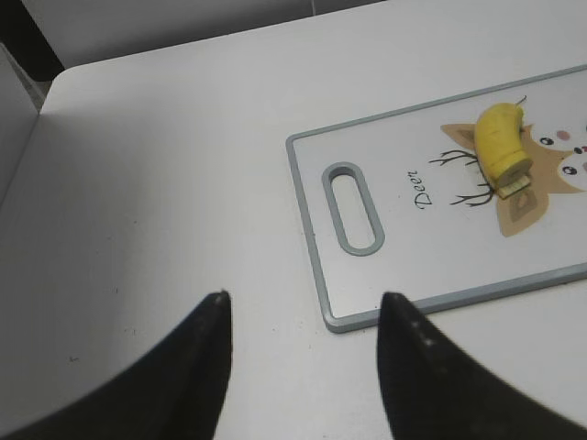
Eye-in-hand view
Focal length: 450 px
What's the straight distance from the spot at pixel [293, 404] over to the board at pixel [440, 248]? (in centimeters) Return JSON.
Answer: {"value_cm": 16.6}
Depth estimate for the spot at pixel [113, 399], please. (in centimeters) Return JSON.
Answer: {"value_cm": 7.2}
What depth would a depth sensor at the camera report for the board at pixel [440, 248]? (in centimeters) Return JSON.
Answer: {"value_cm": 36.6}
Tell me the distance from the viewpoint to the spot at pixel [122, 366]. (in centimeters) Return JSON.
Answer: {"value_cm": 8.2}
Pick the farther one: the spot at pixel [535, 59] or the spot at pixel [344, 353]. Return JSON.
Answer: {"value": "spot at pixel [535, 59]"}
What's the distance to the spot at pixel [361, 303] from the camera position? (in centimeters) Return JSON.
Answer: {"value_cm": 34.6}
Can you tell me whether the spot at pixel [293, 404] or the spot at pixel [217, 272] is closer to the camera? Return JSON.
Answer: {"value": "spot at pixel [293, 404]"}
